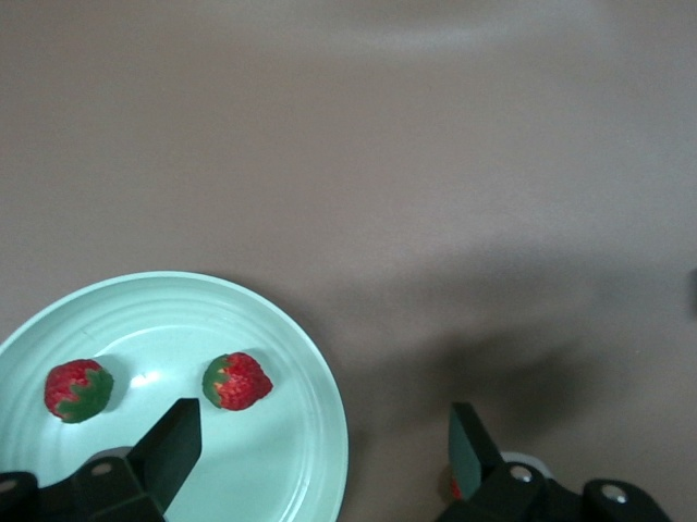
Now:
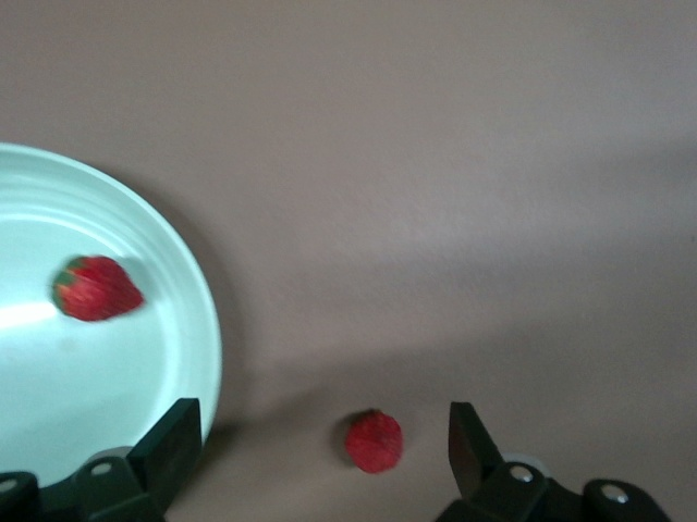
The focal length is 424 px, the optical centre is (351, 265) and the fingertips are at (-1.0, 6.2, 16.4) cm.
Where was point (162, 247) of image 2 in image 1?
[283, 337]
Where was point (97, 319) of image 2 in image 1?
[244, 407]
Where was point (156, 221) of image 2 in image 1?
[279, 316]
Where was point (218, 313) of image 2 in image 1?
[339, 392]
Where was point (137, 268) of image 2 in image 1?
[262, 356]
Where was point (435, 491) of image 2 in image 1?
out of view
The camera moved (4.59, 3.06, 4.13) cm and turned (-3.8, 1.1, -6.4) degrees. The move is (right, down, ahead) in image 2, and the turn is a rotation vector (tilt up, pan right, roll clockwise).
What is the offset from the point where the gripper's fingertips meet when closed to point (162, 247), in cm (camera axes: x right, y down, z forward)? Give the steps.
In image 1: (283, 337)
Lens distortion: small
Corrected for the turn = (283, 337) rotated by (3.8, -1.1, 6.4) degrees = (269, 300)
Parallax in x = 269 - 162 = 107 px
Pixels from centre = 269 - 351 = -82 px
Depth = (focal length * move right - pixels from centre * move ahead) / parallax = (424 * 4.59 - (-82) * 4.13) / 107 = (1946.16 - (-338.66)) / 107 = 2284.82 / 107 = 21.4 cm
Right of the camera = (x - centre x) * depth / focal length = (162 - 351) * 21.4 / 424 = -9.5 cm
Down from the camera = (y - centre y) * depth / focal length = (247 - 265) * 21.4 / 424 = -0.9 cm
From the fingertips = (right, down, depth) - fingertips = (-9.5, -0.9, 21.4) - (-1.0, 6.2, 16.4) = (-8.5, -7.1, 5.0) cm
If I closed now, would that point be between the fingertips? no
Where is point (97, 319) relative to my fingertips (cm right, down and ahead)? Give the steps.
In image 1: (244, 407)
Lens distortion: small
Corrected for the turn = (244, 407) rotated by (3.8, -1.1, 6.4) degrees = (224, 364)
Parallax in x = 224 - 97 = 127 px
Pixels from centre = 224 - 351 = -127 px
Depth = (focal length * move right - pixels from centre * move ahead) / parallax = (424 * 4.59 - (-127) * 4.13) / 127 = (1946.16 - (-524.51)) / 127 = 2470.67 / 127 = 19.5 cm
Right of the camera = (x - centre x) * depth / focal length = (97 - 351) * 19.5 / 424 = -11.7 cm
Down from the camera = (y - centre y) * depth / focal length = (319 - 265) * 19.5 / 424 = 2.5 cm
From the fingertips = (right, down, depth) - fingertips = (-11.7, 2.5, 19.5) - (-1.0, 6.2, 16.4) = (-10.7, -3.7, 3.1) cm
If I closed now, would that point be between the fingertips? no
